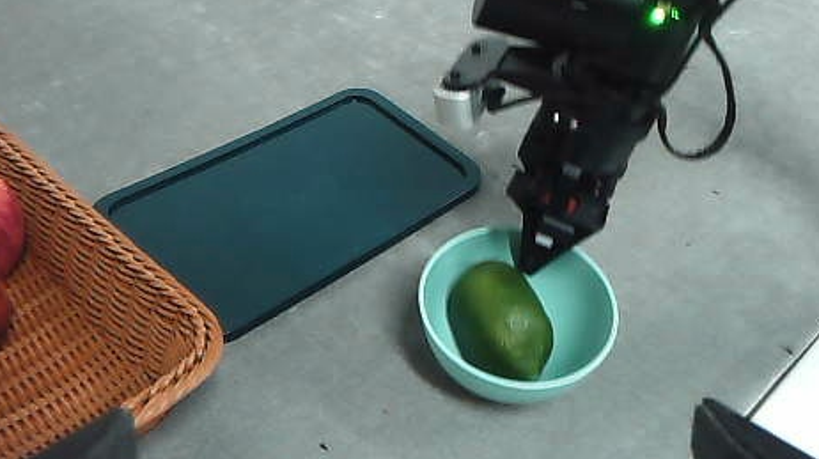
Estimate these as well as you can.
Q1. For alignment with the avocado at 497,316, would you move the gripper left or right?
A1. right

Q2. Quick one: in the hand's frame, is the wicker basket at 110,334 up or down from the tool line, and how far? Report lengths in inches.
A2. 6.3 in down

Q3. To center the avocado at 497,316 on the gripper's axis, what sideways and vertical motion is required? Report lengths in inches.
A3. 1.9 in right, then 5.8 in down

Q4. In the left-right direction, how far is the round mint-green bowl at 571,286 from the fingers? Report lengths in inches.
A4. 3.9 in right

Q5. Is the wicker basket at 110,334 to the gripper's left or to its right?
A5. left

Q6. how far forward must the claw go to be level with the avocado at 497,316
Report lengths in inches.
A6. approximately 13.2 in

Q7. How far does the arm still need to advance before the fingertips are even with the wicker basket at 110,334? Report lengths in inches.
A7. approximately 13.3 in

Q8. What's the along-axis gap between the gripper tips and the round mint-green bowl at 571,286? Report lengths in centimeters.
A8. approximately 36.9 cm

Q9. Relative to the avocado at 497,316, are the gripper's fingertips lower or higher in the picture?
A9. lower

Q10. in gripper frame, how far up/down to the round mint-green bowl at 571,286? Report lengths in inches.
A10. 5.6 in down

